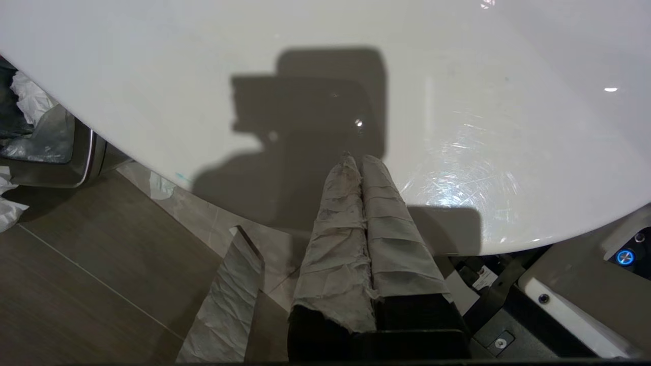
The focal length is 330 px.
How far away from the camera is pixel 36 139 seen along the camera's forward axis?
459 mm

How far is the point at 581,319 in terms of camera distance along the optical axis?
33.1 centimetres

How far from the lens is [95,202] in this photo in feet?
2.068

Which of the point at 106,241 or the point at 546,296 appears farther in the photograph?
the point at 106,241

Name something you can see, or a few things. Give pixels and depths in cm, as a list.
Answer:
- steel waste bin (51, 148): 45.3 cm

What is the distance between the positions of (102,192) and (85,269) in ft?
0.666

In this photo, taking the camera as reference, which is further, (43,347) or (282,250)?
(282,250)

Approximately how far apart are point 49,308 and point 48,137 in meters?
0.234

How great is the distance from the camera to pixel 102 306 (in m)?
0.495

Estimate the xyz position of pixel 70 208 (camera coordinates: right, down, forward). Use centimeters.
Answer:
(-44.3, 3.6, 57.0)

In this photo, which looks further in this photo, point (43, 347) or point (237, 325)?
point (237, 325)

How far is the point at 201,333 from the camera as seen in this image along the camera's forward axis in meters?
0.459

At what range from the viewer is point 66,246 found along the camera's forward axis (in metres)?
0.516

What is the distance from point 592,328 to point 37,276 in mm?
670

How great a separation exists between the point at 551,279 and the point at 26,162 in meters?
0.647

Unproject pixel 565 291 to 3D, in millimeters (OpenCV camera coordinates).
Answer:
(241, 104, 328)

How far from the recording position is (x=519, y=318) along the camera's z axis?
0.356m

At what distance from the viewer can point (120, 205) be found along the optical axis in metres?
0.685
